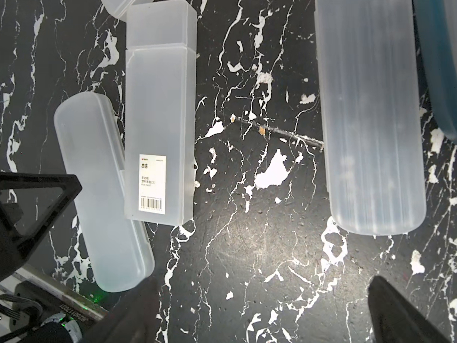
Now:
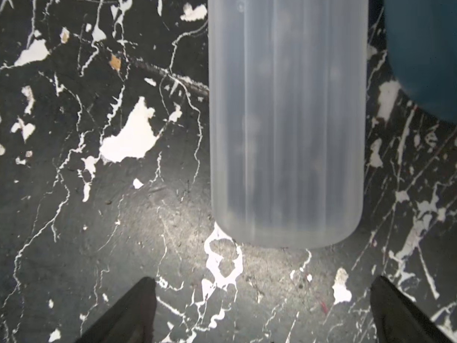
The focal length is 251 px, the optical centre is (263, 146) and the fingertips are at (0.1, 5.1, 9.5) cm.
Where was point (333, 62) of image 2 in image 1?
[398, 119]
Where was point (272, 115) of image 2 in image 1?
[361, 154]
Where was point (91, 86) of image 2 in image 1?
[248, 145]
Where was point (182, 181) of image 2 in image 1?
[305, 198]
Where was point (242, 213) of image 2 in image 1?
[348, 214]
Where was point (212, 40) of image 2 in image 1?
[323, 115]
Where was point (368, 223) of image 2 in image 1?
[432, 220]
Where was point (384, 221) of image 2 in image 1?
[443, 218]
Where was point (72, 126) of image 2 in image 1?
[238, 168]
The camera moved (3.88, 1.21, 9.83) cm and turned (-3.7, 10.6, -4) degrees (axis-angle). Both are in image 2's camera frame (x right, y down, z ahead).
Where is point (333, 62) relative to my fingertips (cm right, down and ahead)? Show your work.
Match in image 1: (398, 119)
Lens distortion: small
Corrected for the turn = (398, 119) rotated by (3.7, -10.6, 4) degrees = (346, 112)
Disparity in y = 112 - 62 = 50 px
Pixels from centre = 112 - 146 = -34 px
Depth = (focal length * move down - pixels from centre * move ahead) / disparity = (251 * 1.21 - (-34) * 9.83) / 50 = (303.71 - (-334.22)) / 50 = 637.93 / 50 = 12.8 cm
Right of the camera ~ 3.6 cm
Down from the camera ~ -4.0 cm
From the fingertips = (right, down, depth) - fingertips = (3.6, -4.0, 12.8) - (0.1, 5.1, 9.5) = (3.5, -9.1, 3.3) cm
Between the fingers? no
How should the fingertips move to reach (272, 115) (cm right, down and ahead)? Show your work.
Match in image 1: (361, 154)
Lens distortion: small
Corrected for the turn = (361, 154) rotated by (3.7, -10.6, 4) degrees = (310, 143)
Disparity in x = 310 - 272 = 38 px
Pixels from centre = 310 - 263 = 47 px
Depth = (focal length * move right - pixels from centre * move ahead) / disparity = (251 * 3.88 - 47 * 9.83) / 38 = (973.88 - 462.01) / 38 = 511.87 / 38 = 13.5 cm
Right of the camera = (x - centre x) * depth / focal length = (272 - 263) * 13.5 / 251 = 0.5 cm
Down from the camera = (y - centre y) * depth / focal length = (115 - 146) * 13.5 / 251 = -1.7 cm
From the fingertips = (right, down, depth) - fingertips = (0.5, -1.7, 13.5) - (0.1, 5.1, 9.5) = (0.4, -6.8, 4.0) cm
Between the fingers? no
